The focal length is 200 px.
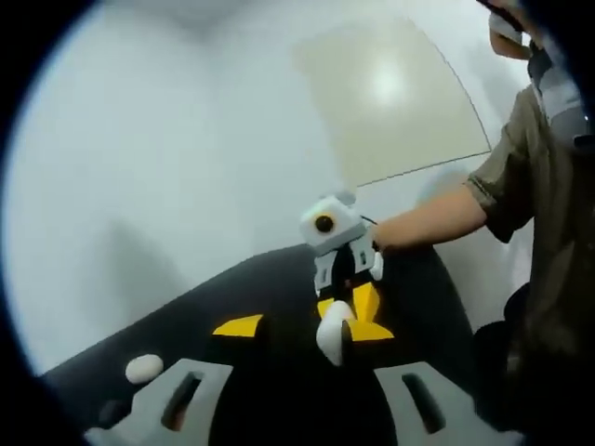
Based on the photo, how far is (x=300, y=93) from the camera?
644 millimetres

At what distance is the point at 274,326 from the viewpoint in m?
0.228

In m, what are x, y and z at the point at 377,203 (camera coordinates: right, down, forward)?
(0.258, -0.089, 0.659)

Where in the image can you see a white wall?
(139,139)

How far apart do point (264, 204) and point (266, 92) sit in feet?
1.647

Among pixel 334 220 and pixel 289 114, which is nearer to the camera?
pixel 334 220

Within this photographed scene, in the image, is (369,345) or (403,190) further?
(403,190)

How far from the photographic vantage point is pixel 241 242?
835 mm

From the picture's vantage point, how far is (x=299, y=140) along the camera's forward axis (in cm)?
69.9

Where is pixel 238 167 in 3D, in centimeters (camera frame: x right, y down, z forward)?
(-29.7, -27.5, 82.0)

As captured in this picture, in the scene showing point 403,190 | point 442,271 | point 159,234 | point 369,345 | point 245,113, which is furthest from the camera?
point 245,113

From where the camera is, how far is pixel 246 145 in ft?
2.558

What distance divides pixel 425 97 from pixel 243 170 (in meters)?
0.806

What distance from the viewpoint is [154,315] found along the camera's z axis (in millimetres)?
378

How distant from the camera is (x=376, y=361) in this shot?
6.1 cm

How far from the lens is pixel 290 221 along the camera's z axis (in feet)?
2.609

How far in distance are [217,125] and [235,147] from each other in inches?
6.91
